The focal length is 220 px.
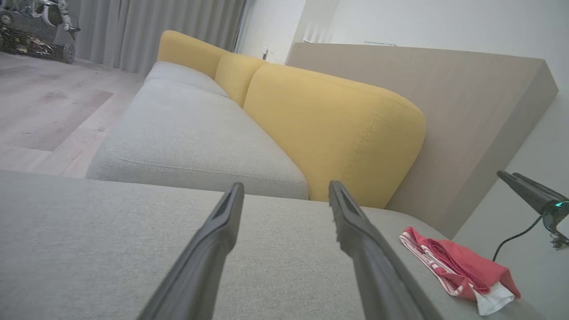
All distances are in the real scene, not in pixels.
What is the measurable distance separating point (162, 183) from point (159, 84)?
0.82 m

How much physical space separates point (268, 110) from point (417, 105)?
2.239 ft

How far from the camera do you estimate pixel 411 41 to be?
110.7 centimetres

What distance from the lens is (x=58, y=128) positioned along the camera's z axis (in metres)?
1.03

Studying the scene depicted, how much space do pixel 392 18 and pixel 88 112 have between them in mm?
1925

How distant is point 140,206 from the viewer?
0.922ft

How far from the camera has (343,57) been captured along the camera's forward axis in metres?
1.19

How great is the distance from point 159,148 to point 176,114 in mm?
256

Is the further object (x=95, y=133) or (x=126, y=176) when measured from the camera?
(x=95, y=133)

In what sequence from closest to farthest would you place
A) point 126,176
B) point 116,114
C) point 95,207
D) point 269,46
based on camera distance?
point 95,207 < point 126,176 < point 116,114 < point 269,46

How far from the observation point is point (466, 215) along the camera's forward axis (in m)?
0.79

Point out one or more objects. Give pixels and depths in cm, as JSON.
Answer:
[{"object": "pale wooden panel", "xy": [444, 111], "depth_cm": 71.8}, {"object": "yellow back cushion", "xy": [333, 129], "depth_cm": 70.0}]

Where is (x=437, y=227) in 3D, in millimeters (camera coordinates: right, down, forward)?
(501, 191, 700)

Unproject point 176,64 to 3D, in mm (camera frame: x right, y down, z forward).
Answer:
(-1095, -1069, 2168)

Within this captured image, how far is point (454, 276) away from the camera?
0.34m

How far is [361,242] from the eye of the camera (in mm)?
74

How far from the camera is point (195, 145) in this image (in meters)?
0.56

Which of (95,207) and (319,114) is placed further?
(319,114)
